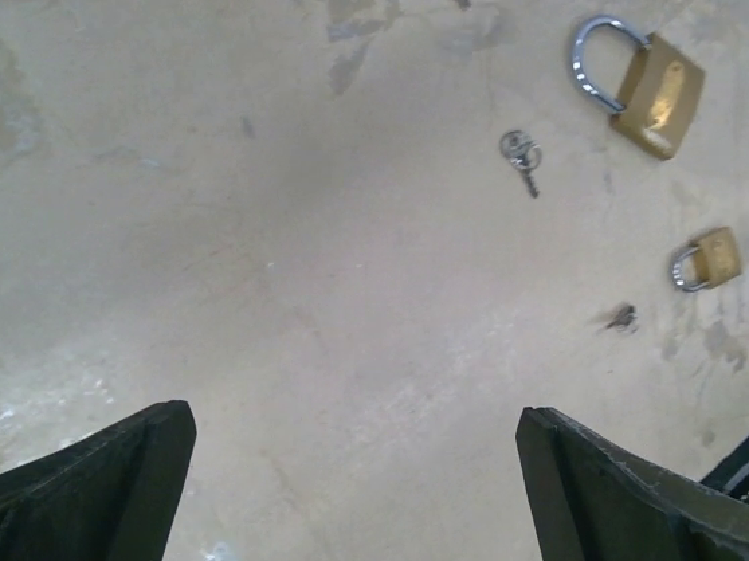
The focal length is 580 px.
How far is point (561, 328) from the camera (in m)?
0.383
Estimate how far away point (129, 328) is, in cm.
29.6
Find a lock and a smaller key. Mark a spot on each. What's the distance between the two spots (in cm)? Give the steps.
Lock: pixel (654, 102), depth ~ 37.6 cm
Smaller key: pixel (520, 149), depth ~ 36.4 cm
Offset in the image plane ~ 9.8 cm
Depth offset = 37.6 - 36.4 = 1.2 cm
Total distance = sqrt(offset in the image plane**2 + depth offset**2) = sqrt(9.8**2 + 1.2**2) = 9.9 cm
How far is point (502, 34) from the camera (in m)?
0.355
